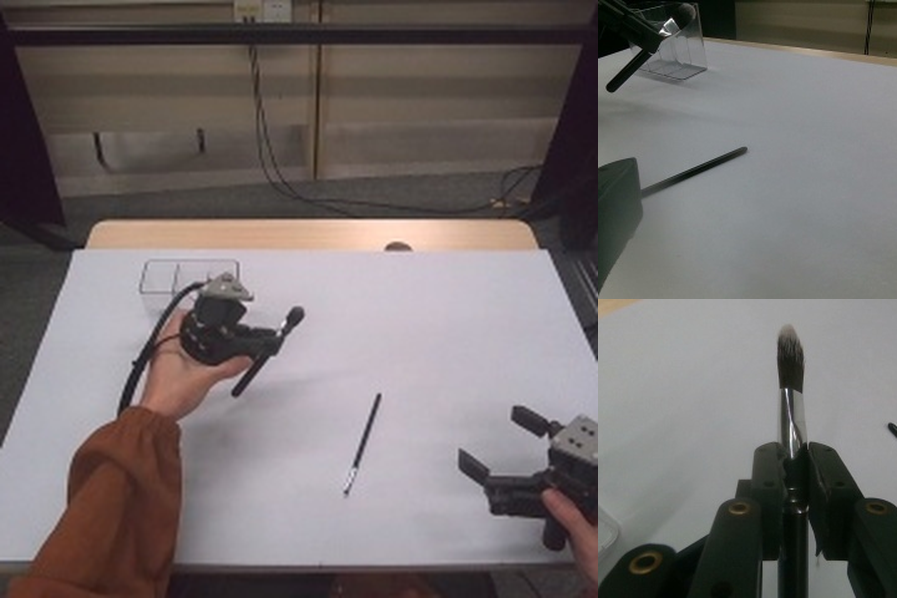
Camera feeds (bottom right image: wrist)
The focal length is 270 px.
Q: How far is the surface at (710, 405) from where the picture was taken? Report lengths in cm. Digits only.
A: 22.6
